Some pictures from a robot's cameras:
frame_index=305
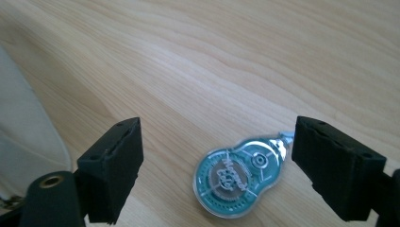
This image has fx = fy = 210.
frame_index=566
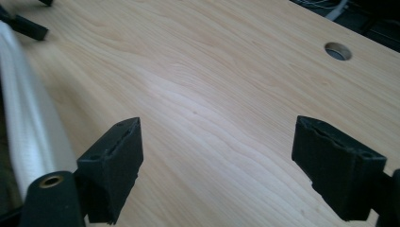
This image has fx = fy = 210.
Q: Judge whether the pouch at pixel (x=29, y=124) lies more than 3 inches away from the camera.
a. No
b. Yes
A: b
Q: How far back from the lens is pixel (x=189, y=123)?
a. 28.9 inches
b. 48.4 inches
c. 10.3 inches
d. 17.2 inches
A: c
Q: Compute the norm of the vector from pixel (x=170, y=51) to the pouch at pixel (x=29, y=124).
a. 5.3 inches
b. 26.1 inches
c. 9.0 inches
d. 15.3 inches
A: c
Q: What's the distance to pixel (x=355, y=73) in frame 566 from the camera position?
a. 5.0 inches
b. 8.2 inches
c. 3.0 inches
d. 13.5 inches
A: d
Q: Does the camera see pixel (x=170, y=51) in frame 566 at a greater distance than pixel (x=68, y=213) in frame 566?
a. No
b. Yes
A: b
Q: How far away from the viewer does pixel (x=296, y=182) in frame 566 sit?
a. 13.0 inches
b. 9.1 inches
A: b
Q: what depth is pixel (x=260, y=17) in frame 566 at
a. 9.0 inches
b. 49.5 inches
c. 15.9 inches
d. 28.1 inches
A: c
